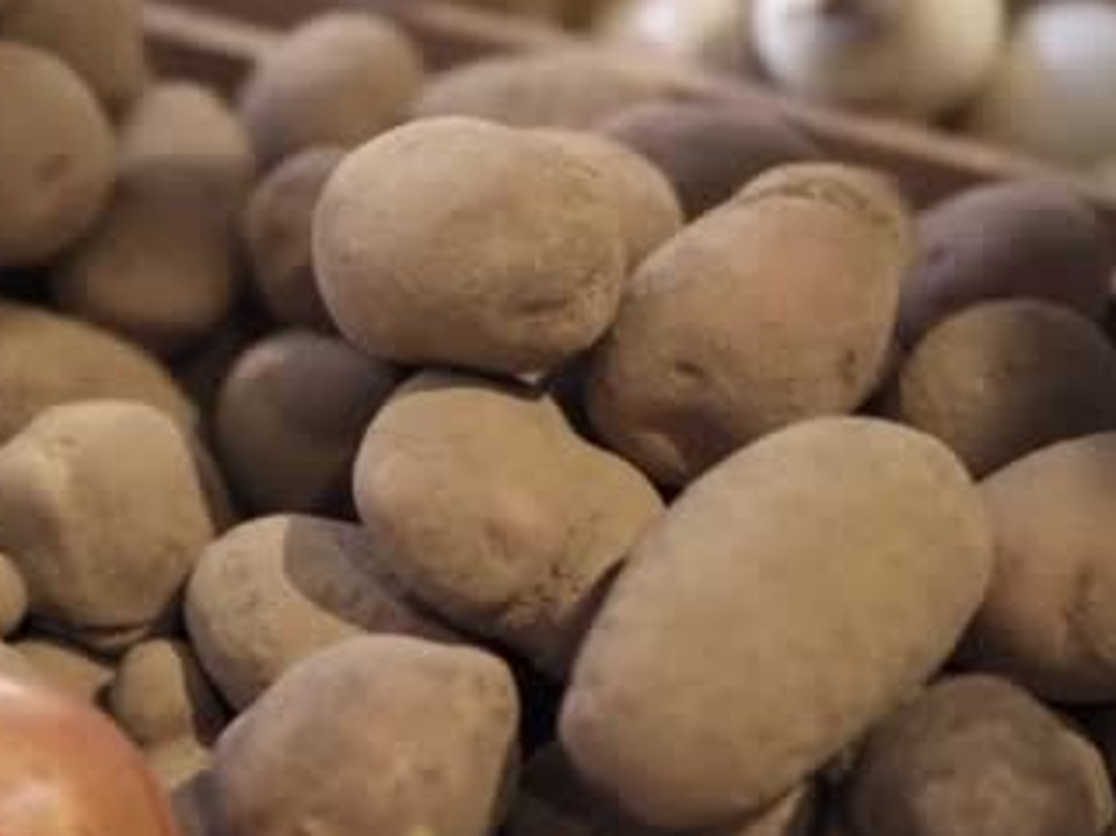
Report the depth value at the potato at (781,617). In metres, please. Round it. The potato at (781,617) sits about 0.71 metres away.
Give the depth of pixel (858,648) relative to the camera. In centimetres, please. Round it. I'd say 71 centimetres.
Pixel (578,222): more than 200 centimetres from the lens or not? No.
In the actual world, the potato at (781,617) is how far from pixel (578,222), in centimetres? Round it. They're about 11 centimetres apart.
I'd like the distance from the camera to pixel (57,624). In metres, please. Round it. Estimated at 0.84 metres.
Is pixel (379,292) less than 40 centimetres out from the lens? No.
